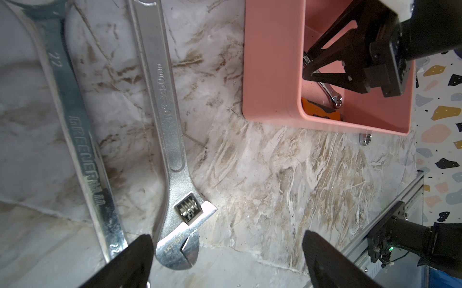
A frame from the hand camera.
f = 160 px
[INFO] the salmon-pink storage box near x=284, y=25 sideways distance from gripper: Right by 0.044 m.
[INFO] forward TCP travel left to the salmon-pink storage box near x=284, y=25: 0.092 m.
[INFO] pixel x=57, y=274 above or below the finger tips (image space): Below.
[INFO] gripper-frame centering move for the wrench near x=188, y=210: Left by 0.037 m; down by 0.028 m.
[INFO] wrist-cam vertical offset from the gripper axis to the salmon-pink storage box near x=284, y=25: Up by 0.112 m.
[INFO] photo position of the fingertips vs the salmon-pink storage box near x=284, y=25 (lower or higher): Lower.
